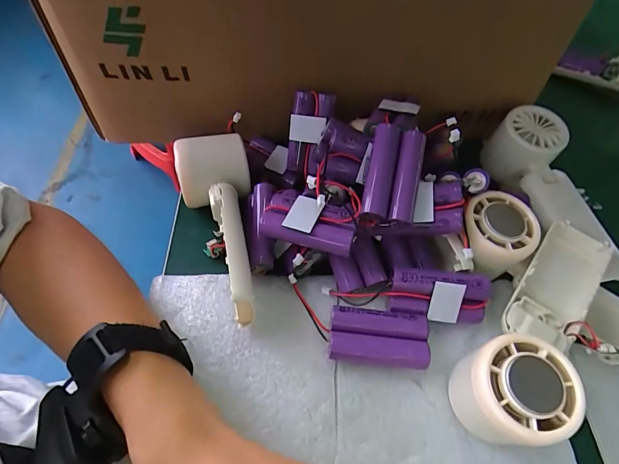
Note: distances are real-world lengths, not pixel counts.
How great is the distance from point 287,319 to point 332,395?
5.9 centimetres

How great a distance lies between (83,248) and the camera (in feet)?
0.897

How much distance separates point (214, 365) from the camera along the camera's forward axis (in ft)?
0.841

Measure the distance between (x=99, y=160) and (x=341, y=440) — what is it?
1370 millimetres

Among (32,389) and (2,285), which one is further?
(32,389)

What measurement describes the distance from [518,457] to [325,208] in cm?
19.6

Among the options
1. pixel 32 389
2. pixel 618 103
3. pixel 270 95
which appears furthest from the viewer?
pixel 618 103

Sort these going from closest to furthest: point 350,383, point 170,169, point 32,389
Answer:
point 350,383 → point 32,389 → point 170,169

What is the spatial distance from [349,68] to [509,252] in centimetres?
19.6

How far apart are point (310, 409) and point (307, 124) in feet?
0.719

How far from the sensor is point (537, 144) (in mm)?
327

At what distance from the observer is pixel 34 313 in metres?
0.256

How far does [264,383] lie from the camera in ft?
0.817

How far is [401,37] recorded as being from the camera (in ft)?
1.048

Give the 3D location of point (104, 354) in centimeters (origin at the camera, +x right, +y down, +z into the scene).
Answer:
(-10.7, 6.4, 20.0)

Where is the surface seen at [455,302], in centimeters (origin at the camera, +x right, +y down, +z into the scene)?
(10.0, 4.8, 26.1)

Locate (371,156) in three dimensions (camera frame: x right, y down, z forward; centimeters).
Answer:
(4.3, -5.3, 27.0)

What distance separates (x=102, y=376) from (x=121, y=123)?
0.783ft

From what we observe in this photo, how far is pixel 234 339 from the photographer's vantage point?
0.265 m

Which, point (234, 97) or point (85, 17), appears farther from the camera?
point (234, 97)

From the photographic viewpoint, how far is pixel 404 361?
0.251 meters

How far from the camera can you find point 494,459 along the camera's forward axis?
0.766 ft

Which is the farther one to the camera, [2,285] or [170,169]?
[170,169]
